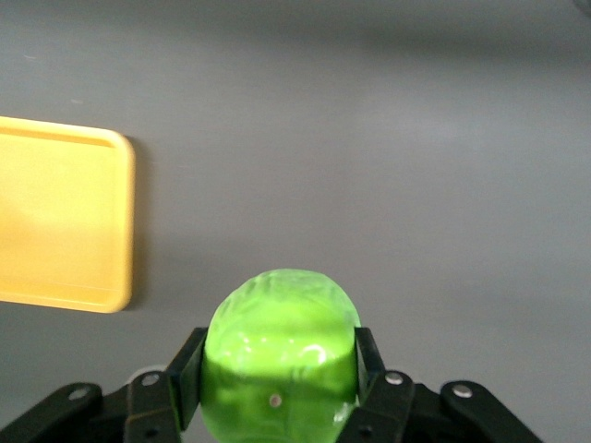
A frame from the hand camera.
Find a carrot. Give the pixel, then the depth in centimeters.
not visible
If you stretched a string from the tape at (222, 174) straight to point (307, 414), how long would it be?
can't see any tape
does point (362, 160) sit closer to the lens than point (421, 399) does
no
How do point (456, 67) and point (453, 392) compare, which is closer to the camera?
point (453, 392)
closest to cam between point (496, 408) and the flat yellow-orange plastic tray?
point (496, 408)
